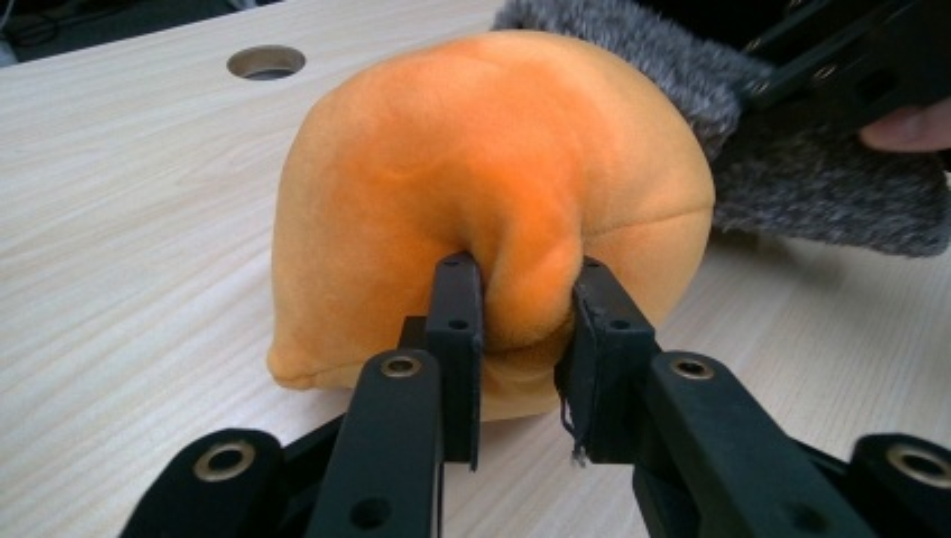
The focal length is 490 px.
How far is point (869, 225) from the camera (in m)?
0.18
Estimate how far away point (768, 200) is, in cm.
18.4
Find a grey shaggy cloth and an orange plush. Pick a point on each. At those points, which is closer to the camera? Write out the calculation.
Grey shaggy cloth: pixel (806, 184), depth: about 17.6 cm
Orange plush: pixel (501, 149), depth: about 9.0 cm
Depths: 9.0 < 17.6
Closer: orange plush
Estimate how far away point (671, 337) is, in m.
0.20
